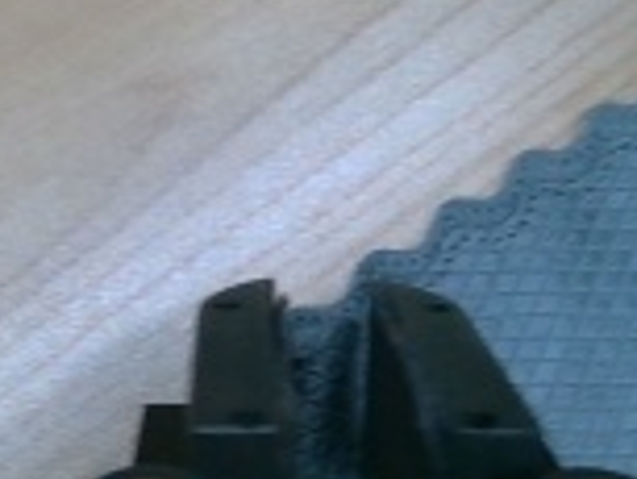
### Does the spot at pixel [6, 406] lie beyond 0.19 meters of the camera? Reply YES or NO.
NO

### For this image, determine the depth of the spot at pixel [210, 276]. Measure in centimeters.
roughly 11.8 centimeters

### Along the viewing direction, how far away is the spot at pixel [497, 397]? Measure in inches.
roughly 3.1 inches

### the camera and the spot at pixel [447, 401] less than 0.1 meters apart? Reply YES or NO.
YES

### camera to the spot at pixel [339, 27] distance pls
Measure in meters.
roughly 0.138 meters

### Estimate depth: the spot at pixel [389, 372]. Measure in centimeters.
roughly 8.7 centimeters

